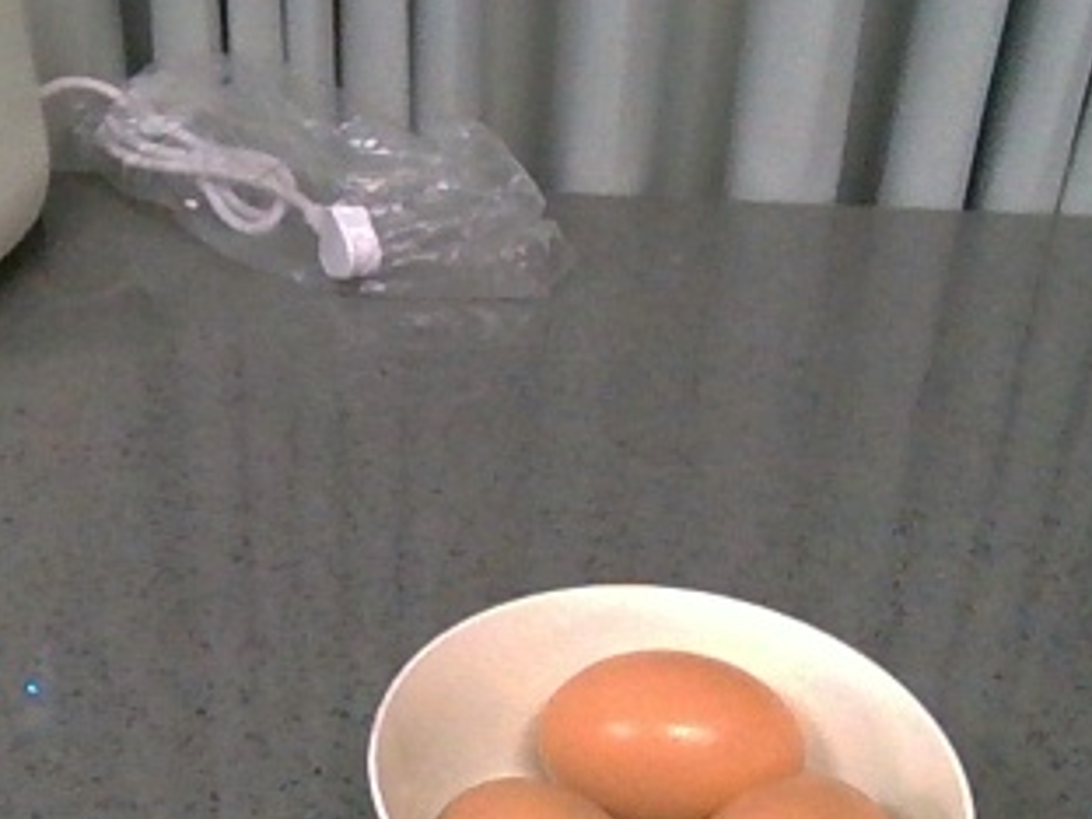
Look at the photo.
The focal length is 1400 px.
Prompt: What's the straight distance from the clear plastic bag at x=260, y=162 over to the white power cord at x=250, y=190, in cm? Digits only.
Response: 1.4

